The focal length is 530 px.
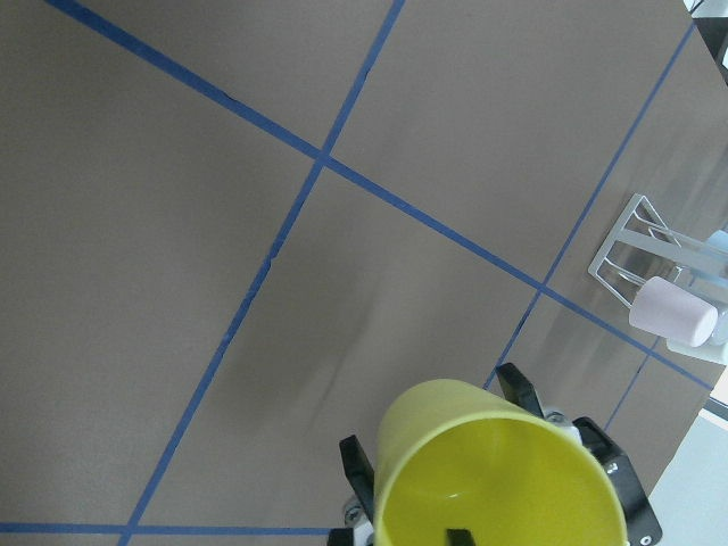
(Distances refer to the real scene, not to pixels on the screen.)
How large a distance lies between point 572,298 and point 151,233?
590 millimetres

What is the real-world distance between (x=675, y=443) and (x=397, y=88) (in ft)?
3.714

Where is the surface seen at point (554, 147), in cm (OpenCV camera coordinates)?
(22.6, -15.4, 63.1)

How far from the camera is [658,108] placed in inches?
28.08

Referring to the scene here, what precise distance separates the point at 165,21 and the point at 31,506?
404mm

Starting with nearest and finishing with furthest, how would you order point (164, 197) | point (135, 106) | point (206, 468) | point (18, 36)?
point (18, 36) → point (135, 106) → point (164, 197) → point (206, 468)

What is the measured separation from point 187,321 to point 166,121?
6.59 inches

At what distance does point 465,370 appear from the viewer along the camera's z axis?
2.273ft

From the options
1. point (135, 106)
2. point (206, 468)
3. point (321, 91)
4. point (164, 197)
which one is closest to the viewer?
point (135, 106)

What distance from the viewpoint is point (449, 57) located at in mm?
506

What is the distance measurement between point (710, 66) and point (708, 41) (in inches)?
4.23

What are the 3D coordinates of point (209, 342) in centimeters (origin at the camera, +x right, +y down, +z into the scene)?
(-14.0, 6.0, 47.7)

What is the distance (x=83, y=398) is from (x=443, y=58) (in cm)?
43.8

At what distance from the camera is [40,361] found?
0.404 meters

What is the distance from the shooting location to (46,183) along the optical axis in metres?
0.365

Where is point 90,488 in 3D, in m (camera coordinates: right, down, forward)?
(-0.242, 0.187, 0.465)

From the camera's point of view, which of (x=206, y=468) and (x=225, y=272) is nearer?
(x=225, y=272)

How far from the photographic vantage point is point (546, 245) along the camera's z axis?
27.16 inches

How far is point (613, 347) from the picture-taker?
88.4 centimetres

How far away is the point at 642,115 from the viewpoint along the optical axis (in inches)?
27.57

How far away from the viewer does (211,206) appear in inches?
17.06

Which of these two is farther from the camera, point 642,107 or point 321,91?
point 642,107

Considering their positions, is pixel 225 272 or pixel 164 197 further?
pixel 225 272
